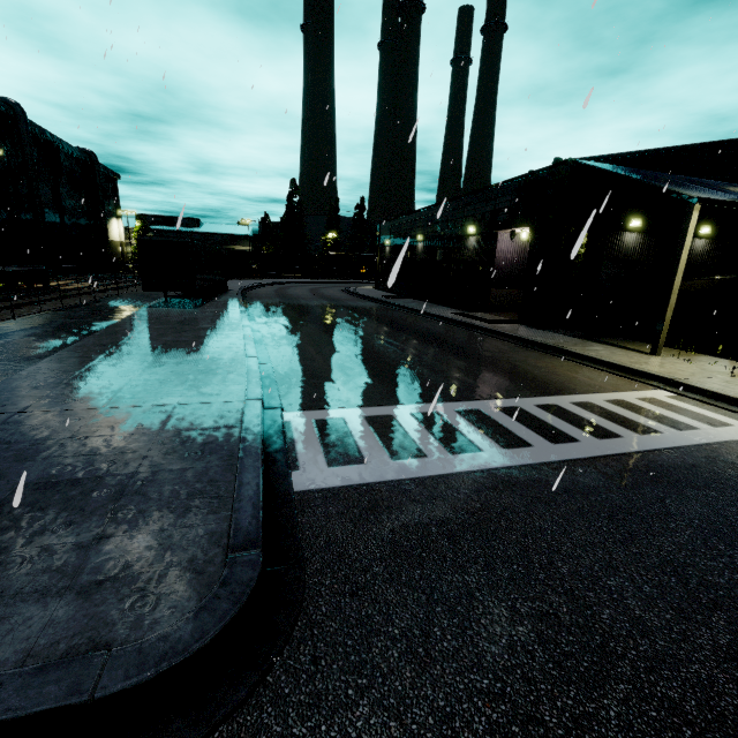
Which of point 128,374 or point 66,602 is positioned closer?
point 66,602

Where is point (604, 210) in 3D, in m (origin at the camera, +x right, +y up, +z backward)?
(11.73, 7.89, -18.36)

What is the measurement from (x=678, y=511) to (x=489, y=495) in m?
2.53

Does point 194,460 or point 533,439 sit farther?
point 533,439

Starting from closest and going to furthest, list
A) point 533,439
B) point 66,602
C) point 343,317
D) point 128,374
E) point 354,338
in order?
point 66,602
point 533,439
point 128,374
point 354,338
point 343,317

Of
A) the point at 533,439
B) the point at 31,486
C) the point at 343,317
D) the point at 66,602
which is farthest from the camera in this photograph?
the point at 343,317

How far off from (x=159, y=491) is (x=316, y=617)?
250 centimetres

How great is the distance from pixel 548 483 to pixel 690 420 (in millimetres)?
5379

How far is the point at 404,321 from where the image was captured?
71.3 feet

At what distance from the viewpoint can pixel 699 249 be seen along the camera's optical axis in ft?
67.9

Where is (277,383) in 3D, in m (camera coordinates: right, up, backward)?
(-2.36, -0.37, -9.48)

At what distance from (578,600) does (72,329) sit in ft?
61.5

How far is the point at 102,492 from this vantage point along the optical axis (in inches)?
173

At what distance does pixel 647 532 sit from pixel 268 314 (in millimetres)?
20446

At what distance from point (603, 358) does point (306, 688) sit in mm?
13676

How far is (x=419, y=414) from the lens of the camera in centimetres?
793

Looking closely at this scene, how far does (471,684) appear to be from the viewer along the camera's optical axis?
2.79m

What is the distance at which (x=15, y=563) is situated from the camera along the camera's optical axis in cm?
336

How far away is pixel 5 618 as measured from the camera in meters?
2.85

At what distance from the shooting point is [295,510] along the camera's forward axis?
457cm

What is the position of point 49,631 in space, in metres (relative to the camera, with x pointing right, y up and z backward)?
(-2.40, -1.97, -2.77)

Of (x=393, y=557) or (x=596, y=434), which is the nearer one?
(x=393, y=557)

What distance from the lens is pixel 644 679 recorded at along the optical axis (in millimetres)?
2885
